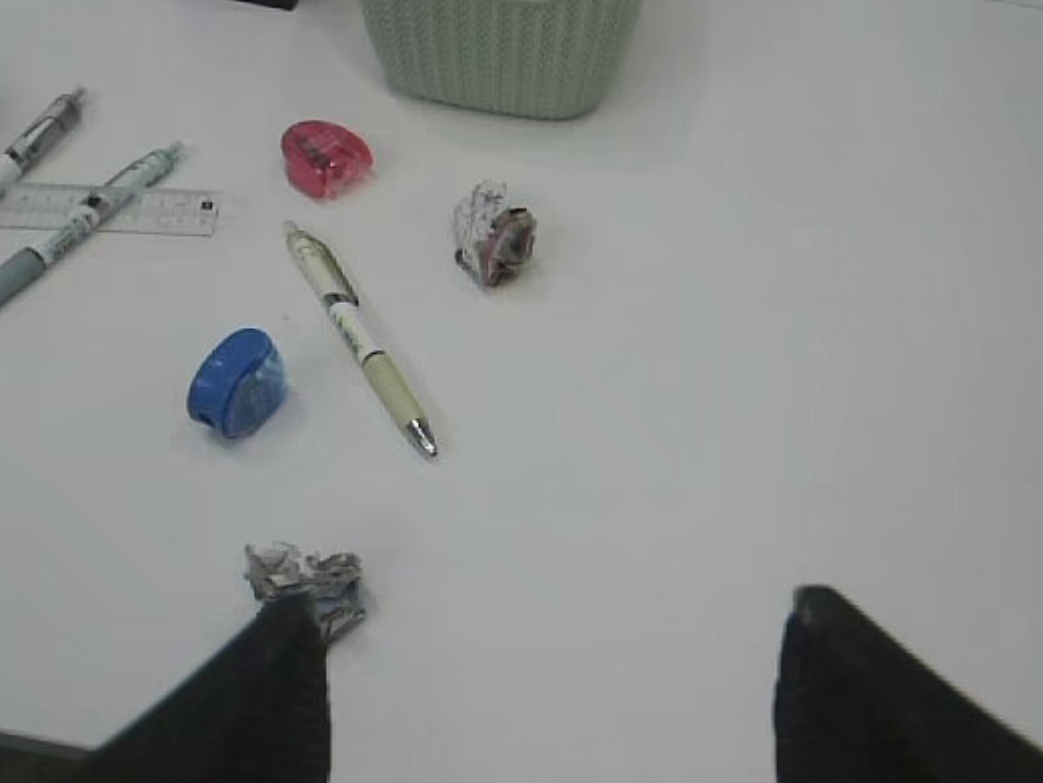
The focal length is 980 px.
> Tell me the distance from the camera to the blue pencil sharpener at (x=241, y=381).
Roughly 0.371 meters.
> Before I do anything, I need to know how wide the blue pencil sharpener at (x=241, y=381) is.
Probably around 0.038 meters.
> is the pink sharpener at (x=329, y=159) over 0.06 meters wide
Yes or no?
No
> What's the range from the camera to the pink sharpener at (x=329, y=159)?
That's 0.478 meters.
